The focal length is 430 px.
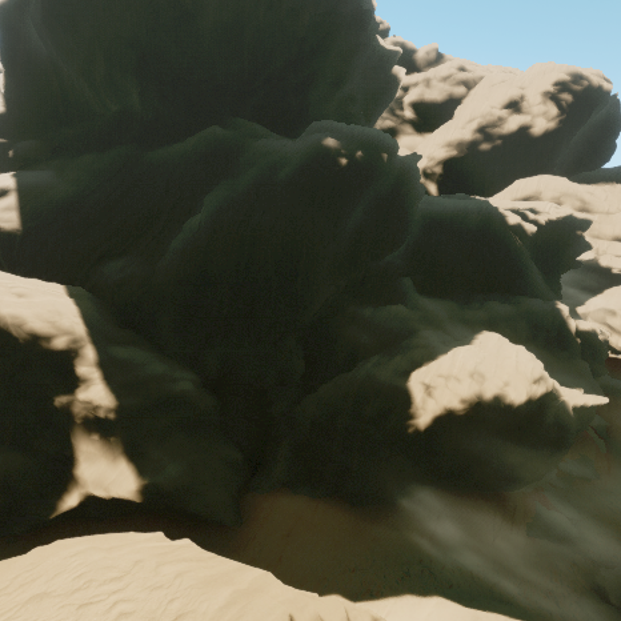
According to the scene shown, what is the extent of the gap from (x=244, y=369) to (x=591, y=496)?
89.6 feet

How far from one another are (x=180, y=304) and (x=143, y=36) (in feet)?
89.4

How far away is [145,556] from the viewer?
9959 millimetres

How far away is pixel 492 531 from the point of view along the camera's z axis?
1039 inches

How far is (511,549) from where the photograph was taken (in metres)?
25.7

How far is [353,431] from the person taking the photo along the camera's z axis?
26581 millimetres

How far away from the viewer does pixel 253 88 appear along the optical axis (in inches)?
1755

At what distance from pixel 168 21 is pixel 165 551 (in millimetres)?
45695

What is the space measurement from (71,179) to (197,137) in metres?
12.9

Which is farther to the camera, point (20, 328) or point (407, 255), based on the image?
point (407, 255)

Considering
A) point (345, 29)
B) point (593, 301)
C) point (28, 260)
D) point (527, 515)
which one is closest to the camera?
point (527, 515)

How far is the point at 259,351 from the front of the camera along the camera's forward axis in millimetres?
33337

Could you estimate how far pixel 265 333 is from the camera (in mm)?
33774

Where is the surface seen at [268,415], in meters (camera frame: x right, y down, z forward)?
(-2.99, 7.60, 32.47)

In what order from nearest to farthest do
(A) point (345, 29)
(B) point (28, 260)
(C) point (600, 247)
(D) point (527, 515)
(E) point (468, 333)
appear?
1. (D) point (527, 515)
2. (E) point (468, 333)
3. (B) point (28, 260)
4. (A) point (345, 29)
5. (C) point (600, 247)

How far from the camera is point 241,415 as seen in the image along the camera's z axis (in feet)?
106

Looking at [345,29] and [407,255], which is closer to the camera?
[407,255]

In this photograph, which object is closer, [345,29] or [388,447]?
[388,447]

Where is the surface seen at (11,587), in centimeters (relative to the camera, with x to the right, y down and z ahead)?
(-560, 516, 881)

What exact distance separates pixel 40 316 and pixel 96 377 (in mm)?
5188

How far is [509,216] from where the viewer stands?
145 feet

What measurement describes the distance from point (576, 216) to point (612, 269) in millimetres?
17551

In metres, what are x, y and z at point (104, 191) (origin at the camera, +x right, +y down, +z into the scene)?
(-19.09, -11.28, 40.22)
